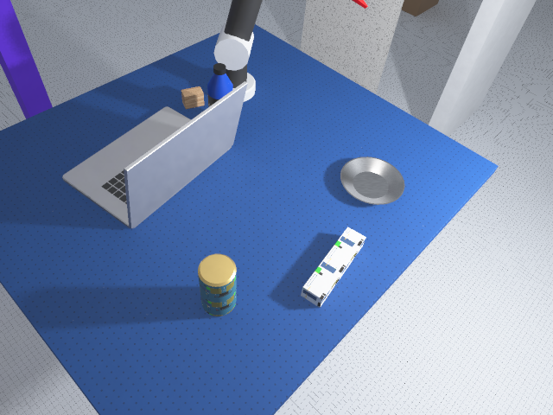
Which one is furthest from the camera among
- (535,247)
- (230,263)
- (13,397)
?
(535,247)

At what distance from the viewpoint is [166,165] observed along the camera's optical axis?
88.3 centimetres

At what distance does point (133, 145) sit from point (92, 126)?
0.141m

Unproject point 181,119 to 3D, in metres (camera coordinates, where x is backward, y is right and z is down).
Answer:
(-1.163, -0.250, -0.229)

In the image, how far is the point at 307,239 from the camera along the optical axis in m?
0.966

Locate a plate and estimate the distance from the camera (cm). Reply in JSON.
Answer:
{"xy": [372, 181], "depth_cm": 108.5}

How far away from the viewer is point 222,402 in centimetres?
74.4

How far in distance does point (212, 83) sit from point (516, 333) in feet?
5.042

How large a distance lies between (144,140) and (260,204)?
13.49 inches

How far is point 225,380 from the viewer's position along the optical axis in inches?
30.18

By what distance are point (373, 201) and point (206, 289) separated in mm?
467

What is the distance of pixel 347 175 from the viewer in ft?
3.539

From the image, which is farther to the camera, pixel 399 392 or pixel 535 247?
pixel 535 247

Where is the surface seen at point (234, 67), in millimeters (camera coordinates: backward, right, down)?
(-1157, -109, -366)

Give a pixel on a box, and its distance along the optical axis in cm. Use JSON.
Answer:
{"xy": [333, 267], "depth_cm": 88.5}

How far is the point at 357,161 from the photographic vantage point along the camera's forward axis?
110.4cm

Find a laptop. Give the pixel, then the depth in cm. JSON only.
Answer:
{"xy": [160, 162], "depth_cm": 85.2}

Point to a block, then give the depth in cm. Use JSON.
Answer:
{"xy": [193, 98], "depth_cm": 119.0}

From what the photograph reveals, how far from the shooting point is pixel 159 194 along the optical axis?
0.947m

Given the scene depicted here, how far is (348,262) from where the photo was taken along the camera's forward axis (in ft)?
2.943

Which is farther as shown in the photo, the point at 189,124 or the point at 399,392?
the point at 399,392
